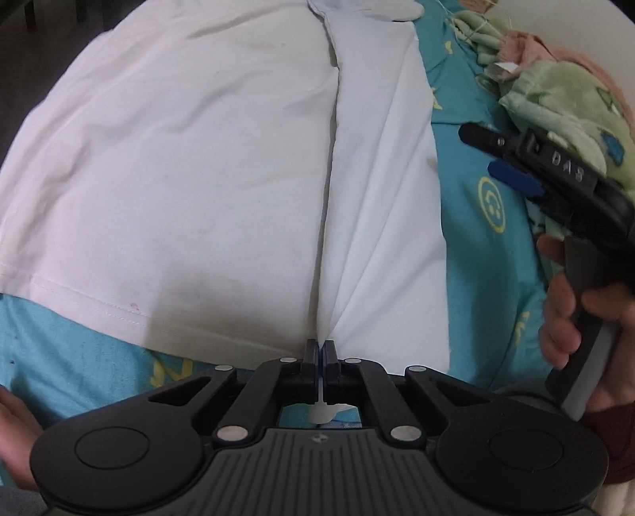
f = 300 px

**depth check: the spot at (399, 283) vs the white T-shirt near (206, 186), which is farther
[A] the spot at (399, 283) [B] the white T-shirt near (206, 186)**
A

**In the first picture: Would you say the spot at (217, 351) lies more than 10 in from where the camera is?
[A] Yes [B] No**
B

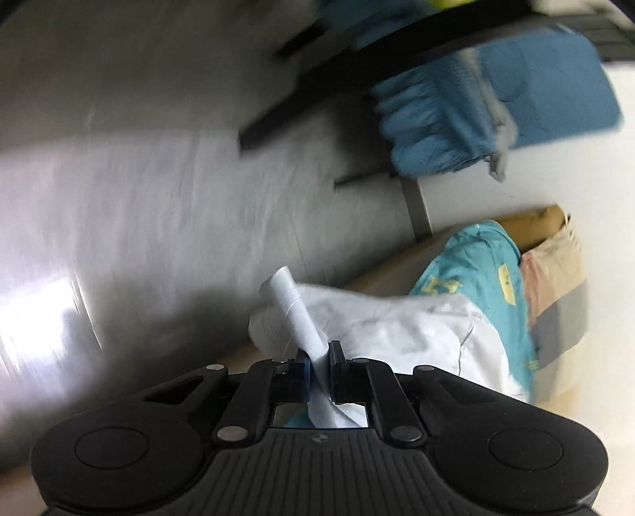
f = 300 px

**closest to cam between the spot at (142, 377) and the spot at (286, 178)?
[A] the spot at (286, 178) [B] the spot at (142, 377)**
B

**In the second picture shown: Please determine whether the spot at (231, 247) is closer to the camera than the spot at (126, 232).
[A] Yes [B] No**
B

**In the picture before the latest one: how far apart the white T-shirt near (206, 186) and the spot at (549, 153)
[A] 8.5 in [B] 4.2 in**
A

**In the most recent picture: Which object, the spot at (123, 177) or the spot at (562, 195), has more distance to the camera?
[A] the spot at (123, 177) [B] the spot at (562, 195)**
B

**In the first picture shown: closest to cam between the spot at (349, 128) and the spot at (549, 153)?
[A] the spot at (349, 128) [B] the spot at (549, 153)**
B

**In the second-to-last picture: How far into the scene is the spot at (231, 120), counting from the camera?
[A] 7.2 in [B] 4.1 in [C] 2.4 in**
A

